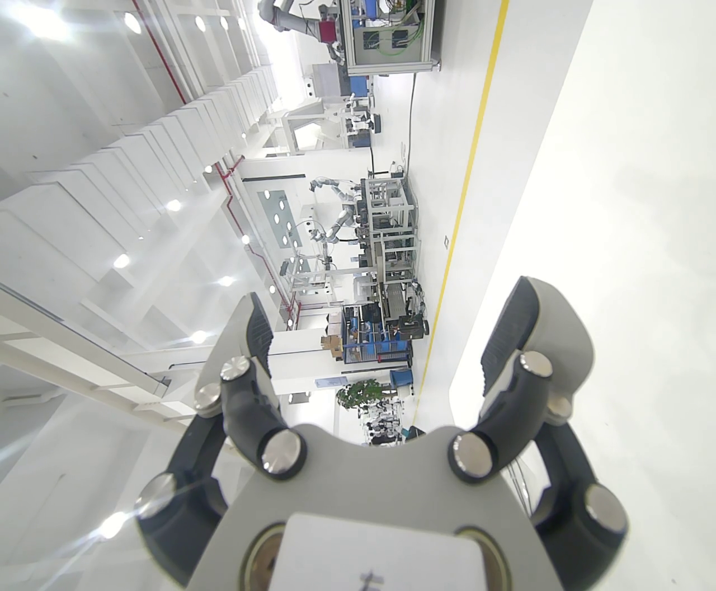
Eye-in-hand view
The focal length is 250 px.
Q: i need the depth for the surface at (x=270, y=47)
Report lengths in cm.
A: 516.1 cm
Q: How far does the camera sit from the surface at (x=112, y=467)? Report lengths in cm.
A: 334.5 cm
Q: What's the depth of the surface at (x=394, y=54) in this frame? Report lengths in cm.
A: 247.5 cm
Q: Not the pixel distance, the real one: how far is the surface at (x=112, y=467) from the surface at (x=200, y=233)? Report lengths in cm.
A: 344.1 cm
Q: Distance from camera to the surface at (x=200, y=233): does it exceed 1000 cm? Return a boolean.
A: False
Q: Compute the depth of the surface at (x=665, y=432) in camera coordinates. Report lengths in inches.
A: 7.7 in
